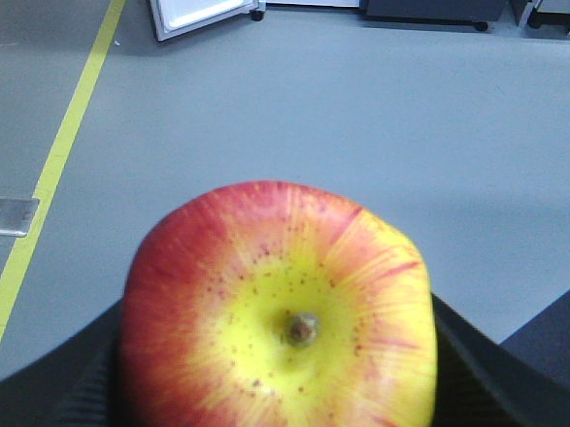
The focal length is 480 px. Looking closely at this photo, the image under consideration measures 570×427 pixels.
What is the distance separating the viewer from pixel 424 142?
1.450m

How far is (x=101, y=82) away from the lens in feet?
5.077

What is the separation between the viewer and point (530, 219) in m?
1.315

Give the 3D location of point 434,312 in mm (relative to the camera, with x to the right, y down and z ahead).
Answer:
(32, 21, 103)

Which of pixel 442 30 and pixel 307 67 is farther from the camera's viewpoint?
pixel 442 30

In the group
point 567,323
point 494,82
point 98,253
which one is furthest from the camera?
point 494,82

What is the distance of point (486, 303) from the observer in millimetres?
1173

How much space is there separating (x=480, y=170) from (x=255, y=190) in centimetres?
141.7

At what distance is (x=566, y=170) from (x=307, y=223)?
1.552 metres

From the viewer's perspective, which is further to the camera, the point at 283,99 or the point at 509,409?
the point at 283,99

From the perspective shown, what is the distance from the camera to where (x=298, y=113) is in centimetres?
150.0

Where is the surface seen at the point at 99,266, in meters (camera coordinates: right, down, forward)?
(-0.459, 0.131, 1.192)

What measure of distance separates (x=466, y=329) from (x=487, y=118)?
1.566m

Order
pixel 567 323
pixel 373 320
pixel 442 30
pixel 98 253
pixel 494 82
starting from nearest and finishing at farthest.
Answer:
pixel 373 320, pixel 567 323, pixel 98 253, pixel 494 82, pixel 442 30

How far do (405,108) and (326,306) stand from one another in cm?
152.0

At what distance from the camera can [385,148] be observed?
1431mm

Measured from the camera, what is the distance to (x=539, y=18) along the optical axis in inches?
69.15

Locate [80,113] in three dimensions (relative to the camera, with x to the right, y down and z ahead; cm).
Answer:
(-62.9, -30.9, 147.1)

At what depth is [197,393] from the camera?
0.089m

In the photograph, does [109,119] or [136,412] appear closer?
[136,412]

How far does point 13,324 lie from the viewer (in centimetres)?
110.8

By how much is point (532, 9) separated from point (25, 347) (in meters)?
1.922
